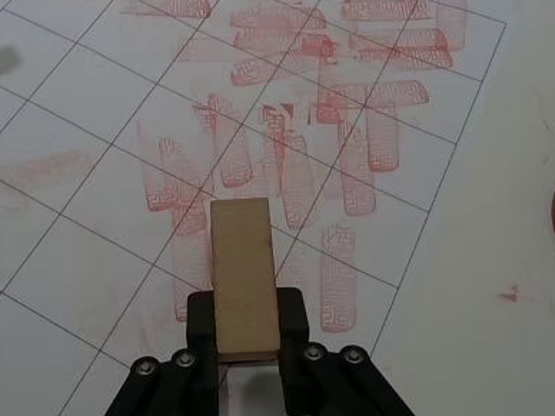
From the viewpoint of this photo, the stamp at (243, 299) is 17 cm away.
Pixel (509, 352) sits 20 cm from the camera.
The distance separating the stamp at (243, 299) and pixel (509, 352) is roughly 10 cm.
